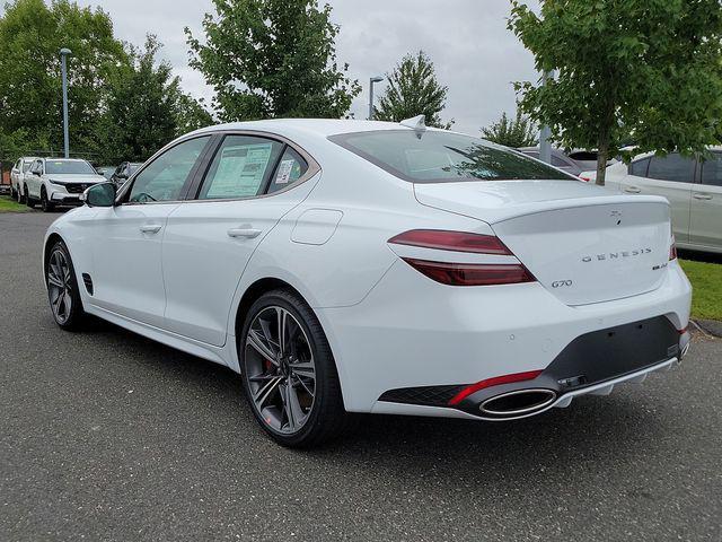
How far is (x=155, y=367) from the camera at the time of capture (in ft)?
14.4

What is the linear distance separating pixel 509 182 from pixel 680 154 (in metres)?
4.30

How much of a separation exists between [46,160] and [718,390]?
2166 centimetres

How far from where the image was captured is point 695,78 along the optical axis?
19.4 feet

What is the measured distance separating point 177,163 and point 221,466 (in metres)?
2.08

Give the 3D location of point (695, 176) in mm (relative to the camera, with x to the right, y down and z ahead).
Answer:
(4081, -1149, 8227)

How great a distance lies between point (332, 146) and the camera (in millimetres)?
3207

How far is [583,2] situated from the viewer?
19.2ft

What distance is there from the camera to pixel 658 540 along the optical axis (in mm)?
2352

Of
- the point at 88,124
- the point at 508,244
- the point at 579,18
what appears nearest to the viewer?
the point at 508,244

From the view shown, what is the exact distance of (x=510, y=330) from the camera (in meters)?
2.43

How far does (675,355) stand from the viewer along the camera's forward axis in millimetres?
3004

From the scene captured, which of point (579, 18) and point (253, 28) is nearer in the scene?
point (579, 18)

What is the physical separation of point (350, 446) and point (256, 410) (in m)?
0.50

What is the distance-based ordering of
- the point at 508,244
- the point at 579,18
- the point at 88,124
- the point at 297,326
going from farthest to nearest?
the point at 88,124, the point at 579,18, the point at 297,326, the point at 508,244

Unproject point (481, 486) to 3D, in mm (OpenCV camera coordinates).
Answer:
(492, 880, 2760)

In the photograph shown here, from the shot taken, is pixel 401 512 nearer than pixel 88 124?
Yes

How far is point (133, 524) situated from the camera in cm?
246

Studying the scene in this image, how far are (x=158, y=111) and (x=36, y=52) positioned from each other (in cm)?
3192

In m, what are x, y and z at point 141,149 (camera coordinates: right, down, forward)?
(-10.19, -5.63, 31.33)

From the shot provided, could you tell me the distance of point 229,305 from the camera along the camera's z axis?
3.38m

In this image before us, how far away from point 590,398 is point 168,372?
2569 millimetres
